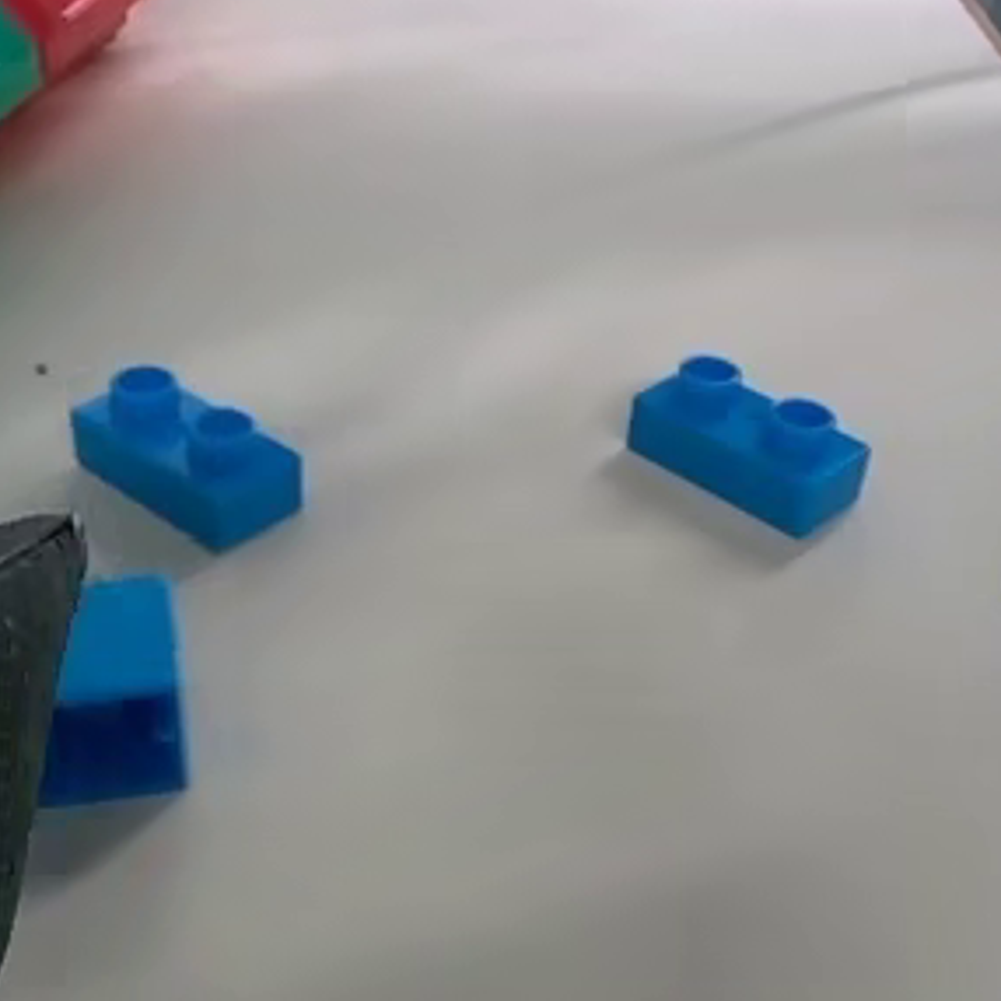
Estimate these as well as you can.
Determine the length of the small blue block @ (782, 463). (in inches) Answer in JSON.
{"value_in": 1.4}
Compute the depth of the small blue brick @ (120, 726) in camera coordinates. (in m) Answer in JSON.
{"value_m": 0.145}
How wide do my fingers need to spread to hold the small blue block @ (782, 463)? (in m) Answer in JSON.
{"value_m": 0.017}
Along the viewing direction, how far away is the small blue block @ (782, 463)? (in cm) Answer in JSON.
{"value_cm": 19.8}
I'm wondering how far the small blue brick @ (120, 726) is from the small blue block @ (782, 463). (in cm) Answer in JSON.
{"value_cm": 10.2}
